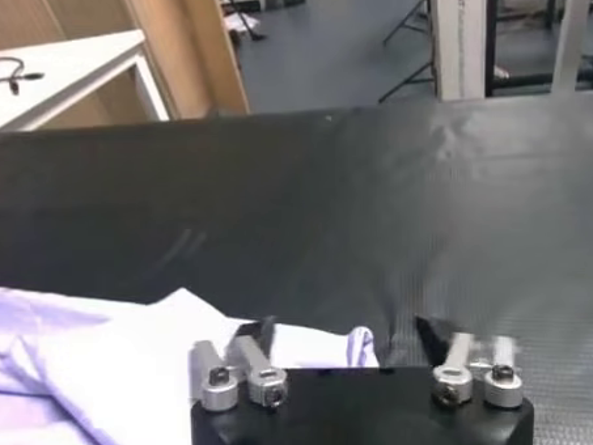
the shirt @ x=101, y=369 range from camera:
26.0 cm.
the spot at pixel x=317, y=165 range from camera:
43.4 cm.
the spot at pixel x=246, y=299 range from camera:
31.4 cm.
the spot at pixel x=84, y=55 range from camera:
108.3 cm.
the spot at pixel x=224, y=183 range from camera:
44.5 cm.
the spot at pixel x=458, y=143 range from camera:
40.7 cm.
